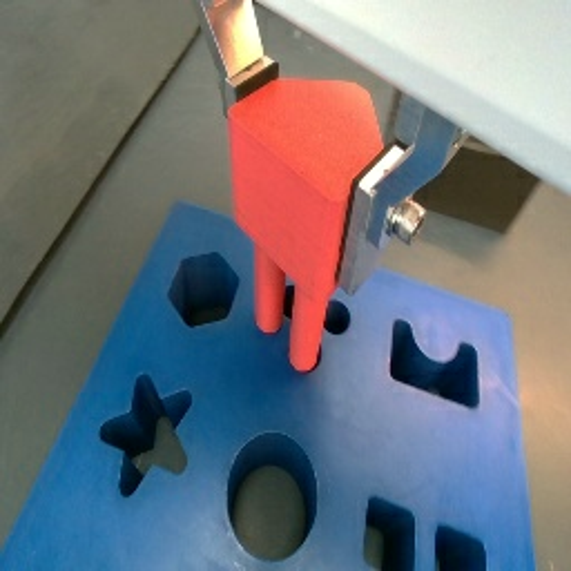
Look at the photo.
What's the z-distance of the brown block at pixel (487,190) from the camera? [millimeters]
~300mm
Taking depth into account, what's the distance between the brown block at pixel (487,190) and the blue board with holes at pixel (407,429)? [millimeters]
~201mm
